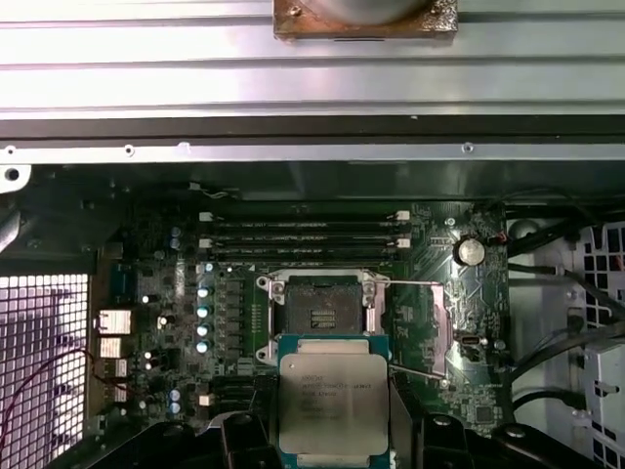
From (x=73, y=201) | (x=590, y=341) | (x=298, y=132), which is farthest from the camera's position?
(x=590, y=341)

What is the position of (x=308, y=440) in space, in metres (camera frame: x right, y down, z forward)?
(-0.001, 0.078, 0.149)

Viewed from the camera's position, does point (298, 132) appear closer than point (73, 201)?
Yes

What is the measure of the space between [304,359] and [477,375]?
200mm

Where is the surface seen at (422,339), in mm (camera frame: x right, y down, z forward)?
(86, 77, 296)

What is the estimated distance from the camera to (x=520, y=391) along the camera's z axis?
0.997ft

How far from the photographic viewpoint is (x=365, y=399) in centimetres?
14.9

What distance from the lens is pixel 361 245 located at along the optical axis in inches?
11.79

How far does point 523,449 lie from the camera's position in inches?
3.89

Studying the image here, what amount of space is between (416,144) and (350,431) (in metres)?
0.115

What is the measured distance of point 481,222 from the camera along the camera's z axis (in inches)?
11.87

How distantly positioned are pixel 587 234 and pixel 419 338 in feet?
0.506

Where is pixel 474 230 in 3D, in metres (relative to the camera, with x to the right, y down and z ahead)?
(0.128, -0.007, 0.301)

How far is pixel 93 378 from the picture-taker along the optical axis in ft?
0.886

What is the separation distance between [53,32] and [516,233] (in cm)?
43.3

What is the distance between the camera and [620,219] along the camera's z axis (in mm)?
270

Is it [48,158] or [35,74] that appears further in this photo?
[35,74]

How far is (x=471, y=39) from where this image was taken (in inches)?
13.04

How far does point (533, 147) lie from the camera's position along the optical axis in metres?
0.153

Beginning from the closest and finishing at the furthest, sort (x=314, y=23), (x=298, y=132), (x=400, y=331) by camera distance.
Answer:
(x=298, y=132) → (x=400, y=331) → (x=314, y=23)

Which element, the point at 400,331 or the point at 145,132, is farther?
the point at 400,331

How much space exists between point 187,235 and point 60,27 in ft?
0.734

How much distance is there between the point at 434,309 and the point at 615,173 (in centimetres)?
14.5
